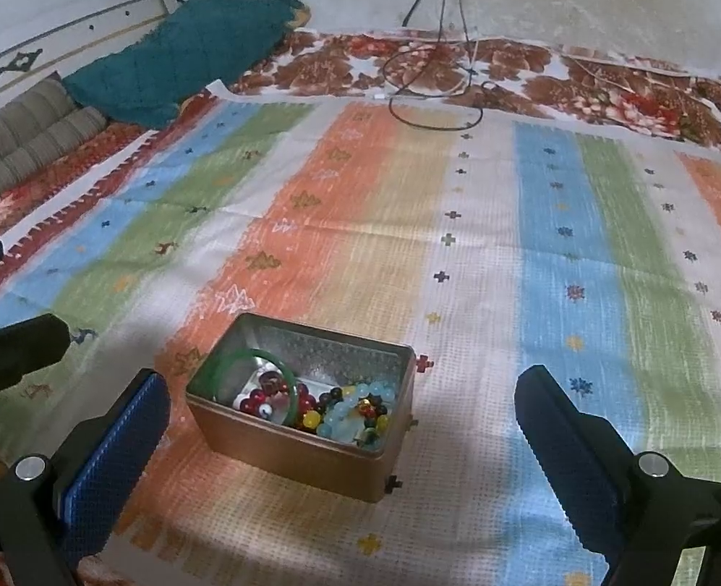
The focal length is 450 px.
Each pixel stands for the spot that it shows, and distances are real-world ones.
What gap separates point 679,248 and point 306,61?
906 mm

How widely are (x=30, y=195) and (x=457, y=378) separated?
73.4 centimetres

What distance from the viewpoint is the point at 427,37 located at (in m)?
0.994

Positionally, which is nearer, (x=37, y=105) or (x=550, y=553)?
(x=550, y=553)

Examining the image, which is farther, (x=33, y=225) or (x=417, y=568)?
(x=33, y=225)

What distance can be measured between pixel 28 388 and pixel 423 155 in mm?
598

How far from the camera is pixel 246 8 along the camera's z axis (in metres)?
0.981

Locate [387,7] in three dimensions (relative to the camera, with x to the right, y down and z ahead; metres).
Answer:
(0.075, -0.744, 0.993)

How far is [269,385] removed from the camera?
352mm

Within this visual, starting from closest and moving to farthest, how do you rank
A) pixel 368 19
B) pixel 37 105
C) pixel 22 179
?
pixel 22 179, pixel 37 105, pixel 368 19

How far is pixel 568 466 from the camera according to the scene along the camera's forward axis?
0.284 ft

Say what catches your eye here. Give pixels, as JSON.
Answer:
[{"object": "bead bracelets", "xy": [358, 410]}, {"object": "green bangle", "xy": [239, 354]}]

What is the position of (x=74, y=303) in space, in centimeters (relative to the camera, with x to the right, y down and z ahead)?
(-32.0, 1.8, 42.6)

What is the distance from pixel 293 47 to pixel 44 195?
74.0 cm

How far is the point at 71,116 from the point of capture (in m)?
0.769

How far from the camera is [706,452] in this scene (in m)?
0.272

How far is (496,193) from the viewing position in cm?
56.3

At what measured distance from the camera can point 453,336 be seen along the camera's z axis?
393 millimetres
